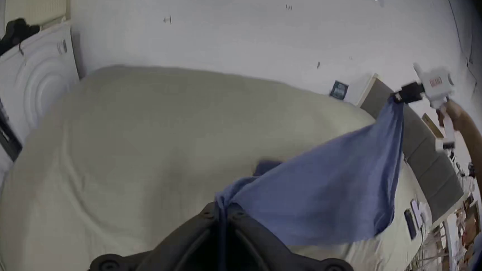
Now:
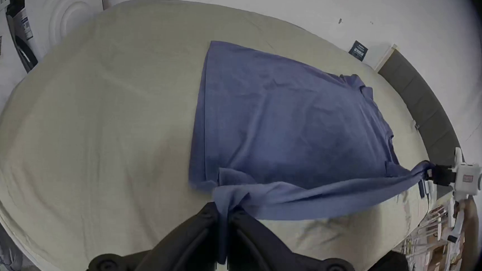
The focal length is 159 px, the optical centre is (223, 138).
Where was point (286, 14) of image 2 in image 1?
[262, 70]
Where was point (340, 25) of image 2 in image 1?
[318, 69]
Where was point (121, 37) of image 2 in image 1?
[89, 146]
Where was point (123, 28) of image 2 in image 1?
[91, 127]
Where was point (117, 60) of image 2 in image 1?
[88, 190]
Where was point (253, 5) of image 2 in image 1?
[227, 66]
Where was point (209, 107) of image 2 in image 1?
hidden
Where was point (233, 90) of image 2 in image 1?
hidden
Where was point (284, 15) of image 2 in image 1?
[259, 71]
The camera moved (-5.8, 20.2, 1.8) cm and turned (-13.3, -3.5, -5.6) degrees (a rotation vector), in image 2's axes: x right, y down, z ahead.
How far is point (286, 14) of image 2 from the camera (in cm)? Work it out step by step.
Same point in image 1: (262, 70)
Lens distortion: too large to triangulate
Depth by eye ~ 76.6 cm
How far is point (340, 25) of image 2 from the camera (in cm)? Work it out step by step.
Same point in image 1: (318, 69)
Lens distortion: too large to triangulate
Depth by eye ~ 73.7 cm
